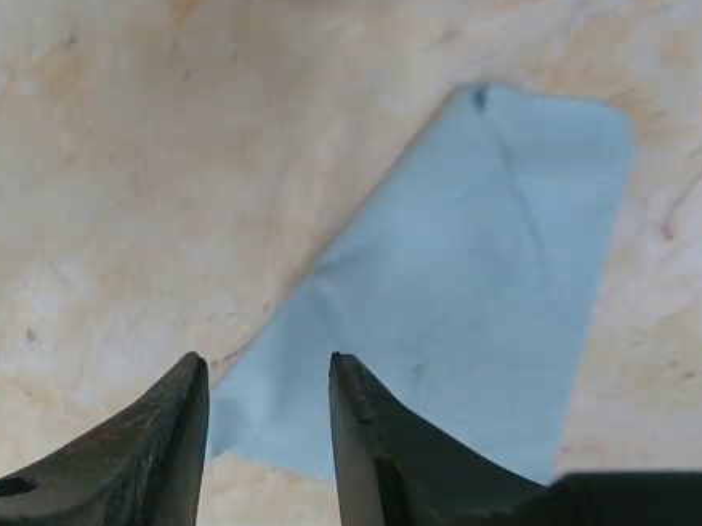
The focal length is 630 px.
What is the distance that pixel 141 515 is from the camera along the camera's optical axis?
70 mm

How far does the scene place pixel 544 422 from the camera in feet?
0.673

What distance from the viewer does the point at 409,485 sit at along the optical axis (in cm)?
7.3

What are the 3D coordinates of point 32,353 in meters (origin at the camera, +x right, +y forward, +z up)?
(-0.114, 0.214, -0.032)

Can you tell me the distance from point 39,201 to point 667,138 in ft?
0.655

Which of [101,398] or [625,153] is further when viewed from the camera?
[101,398]

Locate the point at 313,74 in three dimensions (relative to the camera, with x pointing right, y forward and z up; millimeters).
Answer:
(-12, 196, 58)

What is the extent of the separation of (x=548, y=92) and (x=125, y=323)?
154mm

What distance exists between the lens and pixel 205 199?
20.3cm

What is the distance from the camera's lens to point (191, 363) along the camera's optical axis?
13.2cm

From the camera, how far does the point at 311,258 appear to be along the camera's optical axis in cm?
20.3

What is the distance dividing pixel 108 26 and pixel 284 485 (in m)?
0.164

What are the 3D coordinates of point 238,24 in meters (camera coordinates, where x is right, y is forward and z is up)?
(-0.036, 0.195, 0.074)

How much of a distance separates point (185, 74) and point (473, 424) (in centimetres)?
14.6

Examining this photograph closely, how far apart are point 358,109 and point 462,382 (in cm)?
9.2

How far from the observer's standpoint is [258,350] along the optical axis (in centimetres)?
20.8

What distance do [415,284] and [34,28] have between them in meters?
0.151

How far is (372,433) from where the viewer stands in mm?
95

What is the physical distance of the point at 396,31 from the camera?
7.60 inches
